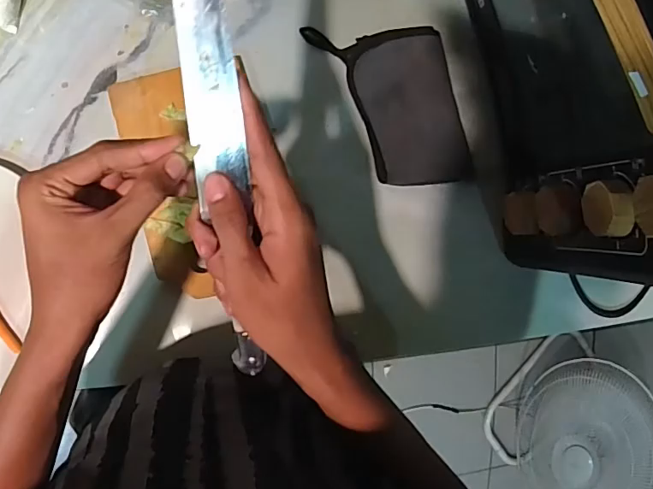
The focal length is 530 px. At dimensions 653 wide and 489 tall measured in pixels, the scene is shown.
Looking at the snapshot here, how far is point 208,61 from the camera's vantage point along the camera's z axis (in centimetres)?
25.9

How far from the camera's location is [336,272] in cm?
53.4

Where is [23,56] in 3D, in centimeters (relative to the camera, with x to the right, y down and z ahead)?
(-30.8, -21.8, 47.8)

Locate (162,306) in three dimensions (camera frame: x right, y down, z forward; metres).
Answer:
(-0.162, 0.061, 0.500)

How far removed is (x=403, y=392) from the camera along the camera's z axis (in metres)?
1.502

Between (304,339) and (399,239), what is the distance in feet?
0.901

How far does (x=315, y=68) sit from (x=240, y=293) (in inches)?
12.97

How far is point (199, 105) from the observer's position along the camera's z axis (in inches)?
10.66

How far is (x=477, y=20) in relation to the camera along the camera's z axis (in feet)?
1.735

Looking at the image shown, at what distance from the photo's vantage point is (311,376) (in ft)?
1.001

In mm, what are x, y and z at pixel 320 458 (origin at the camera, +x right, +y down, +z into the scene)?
(1, 135, 320)

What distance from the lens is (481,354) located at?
1.563 meters

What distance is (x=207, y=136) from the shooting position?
0.924ft

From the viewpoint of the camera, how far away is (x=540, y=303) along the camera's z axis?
58.2 centimetres
